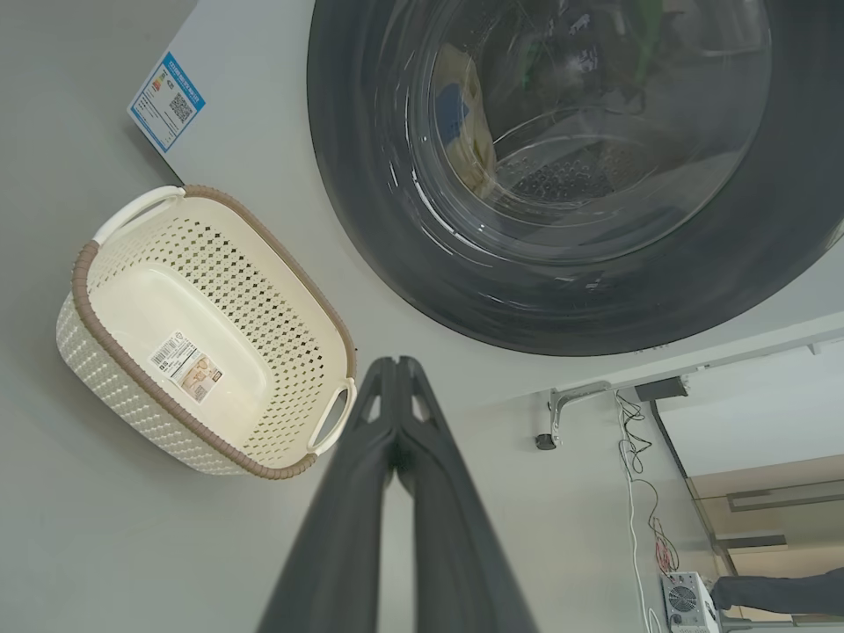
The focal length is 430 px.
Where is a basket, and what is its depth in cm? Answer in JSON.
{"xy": [96, 343], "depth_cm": 33.7}
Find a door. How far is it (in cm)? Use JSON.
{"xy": [377, 219], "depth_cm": 46.0}
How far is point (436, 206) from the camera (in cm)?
46.3
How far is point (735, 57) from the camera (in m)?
0.34
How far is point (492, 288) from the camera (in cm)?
46.5
